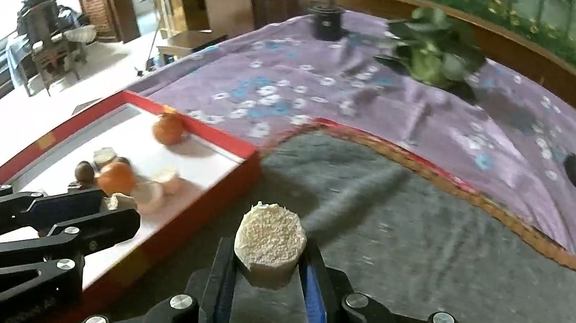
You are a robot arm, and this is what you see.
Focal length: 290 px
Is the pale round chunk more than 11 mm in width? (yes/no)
Yes.

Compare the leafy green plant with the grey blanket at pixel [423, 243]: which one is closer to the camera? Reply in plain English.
It looks like the grey blanket is nearer.

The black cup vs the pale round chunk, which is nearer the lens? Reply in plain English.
The pale round chunk, by the look of it.

